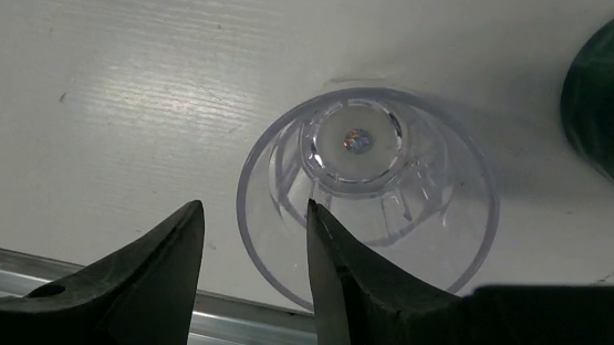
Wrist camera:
the dark green mug at (597, 96) left-right offset: Right by 14.4 cm.
fingertip plane to the dark green mug at (597, 96): 5.7 cm.
